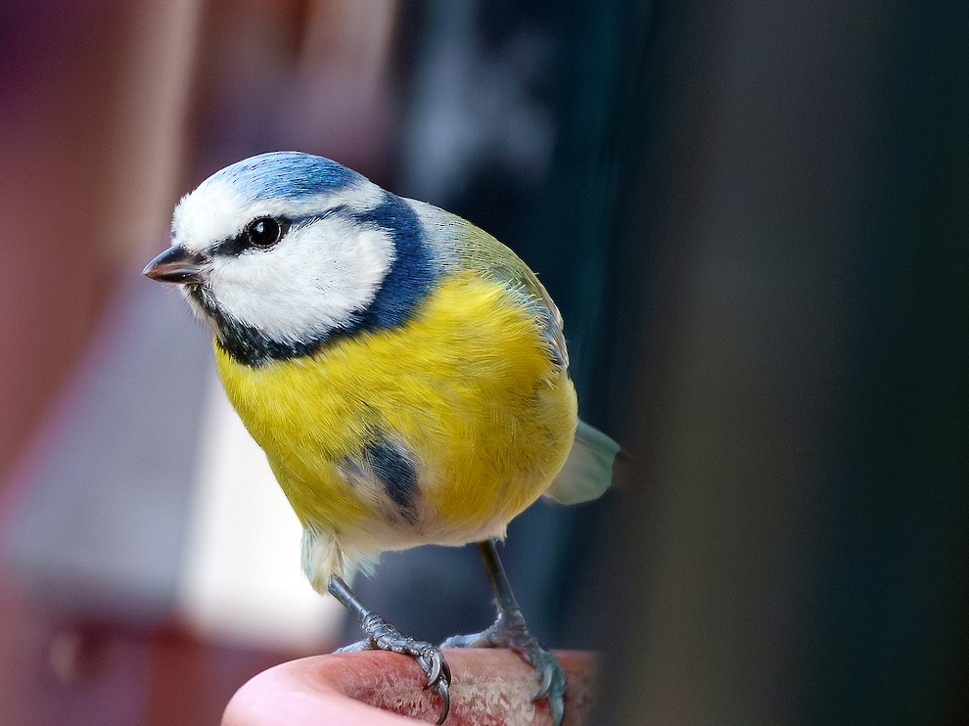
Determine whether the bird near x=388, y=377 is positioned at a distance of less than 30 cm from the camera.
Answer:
Yes
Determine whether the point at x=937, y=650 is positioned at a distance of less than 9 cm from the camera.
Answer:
No
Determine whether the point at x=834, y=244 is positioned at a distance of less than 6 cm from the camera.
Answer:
No
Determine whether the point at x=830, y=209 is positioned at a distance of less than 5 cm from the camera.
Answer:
No
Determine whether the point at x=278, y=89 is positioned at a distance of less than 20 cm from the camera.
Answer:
No
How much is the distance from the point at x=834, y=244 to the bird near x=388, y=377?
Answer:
About 2.9 in.
